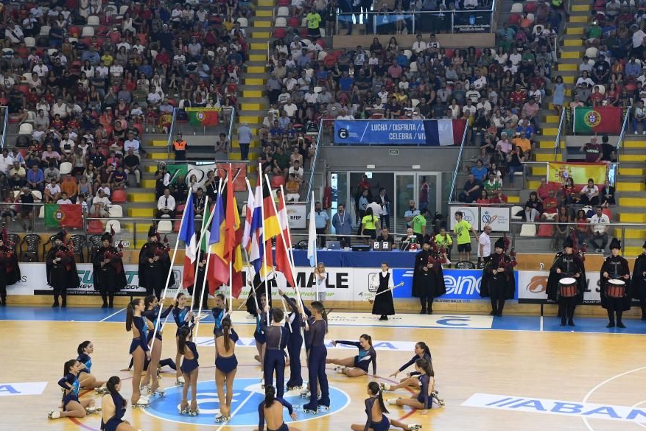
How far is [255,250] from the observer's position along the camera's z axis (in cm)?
1923

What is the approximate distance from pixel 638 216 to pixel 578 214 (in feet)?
9.60

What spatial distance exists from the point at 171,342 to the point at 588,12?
79.0 feet

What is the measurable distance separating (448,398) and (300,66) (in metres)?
22.8

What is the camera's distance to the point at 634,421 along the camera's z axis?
16.7m

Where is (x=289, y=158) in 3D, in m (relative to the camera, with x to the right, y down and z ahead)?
(-1.14, -1.97, 33.54)

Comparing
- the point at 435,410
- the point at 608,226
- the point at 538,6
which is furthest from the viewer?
the point at 538,6

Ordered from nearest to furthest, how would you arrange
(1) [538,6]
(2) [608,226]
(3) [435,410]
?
(3) [435,410], (2) [608,226], (1) [538,6]

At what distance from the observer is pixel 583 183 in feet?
100

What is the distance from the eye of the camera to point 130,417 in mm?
17090

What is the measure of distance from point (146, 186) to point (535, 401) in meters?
19.6

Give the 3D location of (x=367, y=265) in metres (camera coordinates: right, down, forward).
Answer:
(1.28, 1.45, 28.27)

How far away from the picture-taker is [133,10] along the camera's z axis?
1636 inches

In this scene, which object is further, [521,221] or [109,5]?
[109,5]

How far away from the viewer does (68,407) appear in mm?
17139

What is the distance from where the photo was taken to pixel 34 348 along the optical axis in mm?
22971

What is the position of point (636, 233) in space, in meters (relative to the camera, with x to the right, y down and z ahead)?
(8.77, 0.49, 27.16)

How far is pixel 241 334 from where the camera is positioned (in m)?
24.9

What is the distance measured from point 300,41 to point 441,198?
9888mm

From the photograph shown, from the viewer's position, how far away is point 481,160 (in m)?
31.9

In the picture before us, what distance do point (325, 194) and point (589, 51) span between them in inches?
481

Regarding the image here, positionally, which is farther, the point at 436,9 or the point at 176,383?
the point at 436,9

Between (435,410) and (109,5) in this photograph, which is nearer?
(435,410)
